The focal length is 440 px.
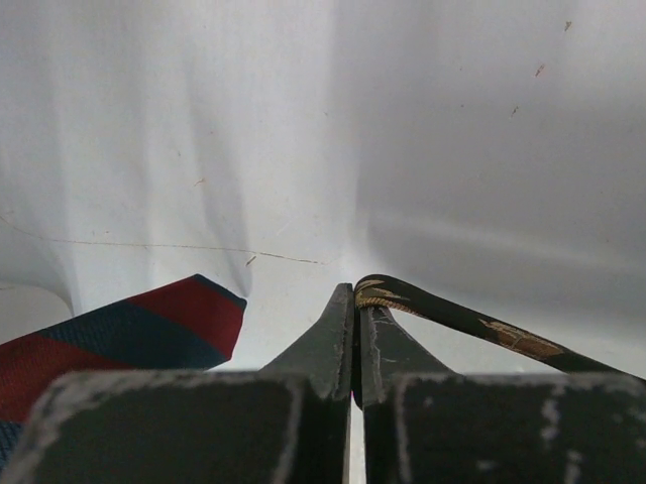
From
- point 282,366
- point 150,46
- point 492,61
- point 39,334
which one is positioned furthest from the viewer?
point 150,46

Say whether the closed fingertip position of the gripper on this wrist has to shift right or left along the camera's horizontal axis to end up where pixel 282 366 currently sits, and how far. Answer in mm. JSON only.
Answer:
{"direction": "left", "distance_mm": 20}

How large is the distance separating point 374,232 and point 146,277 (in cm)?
10.4

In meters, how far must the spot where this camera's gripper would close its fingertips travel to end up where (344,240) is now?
0.029

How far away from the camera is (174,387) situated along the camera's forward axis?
0.115 feet

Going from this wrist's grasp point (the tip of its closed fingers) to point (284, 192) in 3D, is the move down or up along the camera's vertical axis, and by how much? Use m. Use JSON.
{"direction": "up", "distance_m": 0.038}

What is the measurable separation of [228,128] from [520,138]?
0.355ft

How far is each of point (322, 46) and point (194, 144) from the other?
6.3 centimetres

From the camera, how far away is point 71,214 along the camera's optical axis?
0.200 m

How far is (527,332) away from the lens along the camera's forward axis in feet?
0.529

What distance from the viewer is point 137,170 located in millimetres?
186

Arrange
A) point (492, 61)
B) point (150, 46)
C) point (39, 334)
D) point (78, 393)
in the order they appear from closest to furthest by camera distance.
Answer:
point (78, 393) → point (39, 334) → point (492, 61) → point (150, 46)

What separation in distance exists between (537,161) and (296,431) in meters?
0.141

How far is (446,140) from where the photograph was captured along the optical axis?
0.497ft

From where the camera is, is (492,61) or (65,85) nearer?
(492,61)

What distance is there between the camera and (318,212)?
0.171 metres

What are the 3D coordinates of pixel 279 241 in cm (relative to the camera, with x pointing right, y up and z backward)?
(-1.7, 0.0, -17.8)

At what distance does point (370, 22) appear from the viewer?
14.8 cm

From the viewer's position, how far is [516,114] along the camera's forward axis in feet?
0.470

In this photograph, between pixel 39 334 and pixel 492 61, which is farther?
pixel 492 61

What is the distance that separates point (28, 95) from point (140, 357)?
12.8 cm

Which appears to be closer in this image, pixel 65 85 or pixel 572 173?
pixel 572 173

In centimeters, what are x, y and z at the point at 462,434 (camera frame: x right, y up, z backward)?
(1.0, -1.4, -3.0)

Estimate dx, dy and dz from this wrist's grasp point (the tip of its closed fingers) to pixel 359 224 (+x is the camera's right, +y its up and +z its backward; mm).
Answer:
(2, 25, -19)

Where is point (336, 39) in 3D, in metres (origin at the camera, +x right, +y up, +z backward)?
(0.005, 0.071, -0.153)

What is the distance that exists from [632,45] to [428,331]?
122 mm

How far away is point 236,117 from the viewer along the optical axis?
0.556 feet
